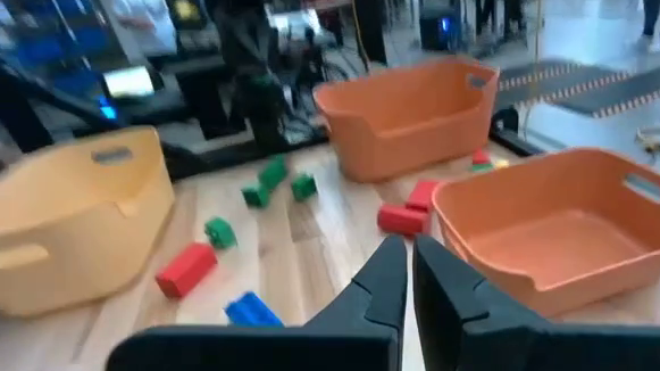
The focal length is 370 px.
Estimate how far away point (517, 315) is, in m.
0.061
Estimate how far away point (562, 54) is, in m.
4.093
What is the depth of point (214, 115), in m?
1.012
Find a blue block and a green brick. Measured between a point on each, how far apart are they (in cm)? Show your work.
Blue block: at (248, 312), depth ≈ 34.9 cm
Green brick: at (218, 230), depth ≈ 46.4 cm
Difference across the image ≈ 9.9 cm
Depth difference = 46.4 - 34.9 = 11.5 cm
Total distance = √(difference across the image² + depth difference²) = √(9.9² + 11.5²) = 15.2 cm
